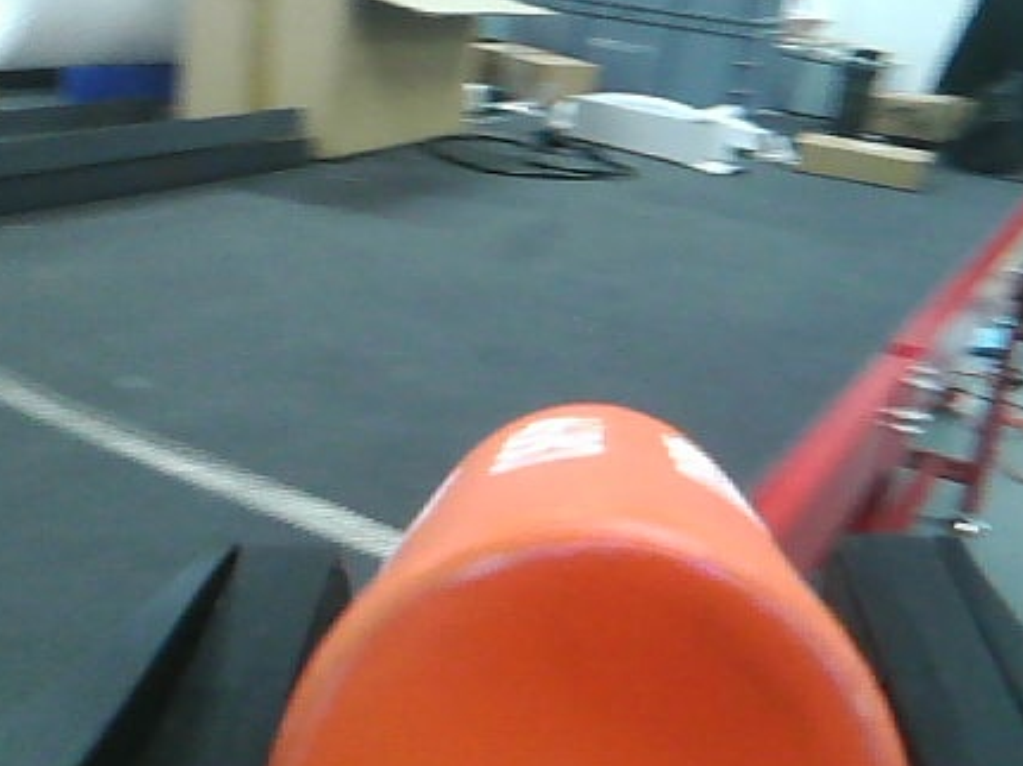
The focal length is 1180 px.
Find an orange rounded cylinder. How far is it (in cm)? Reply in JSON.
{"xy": [593, 643], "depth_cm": 8.9}
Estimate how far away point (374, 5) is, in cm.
164.5
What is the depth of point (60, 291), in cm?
109.0
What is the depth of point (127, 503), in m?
0.715
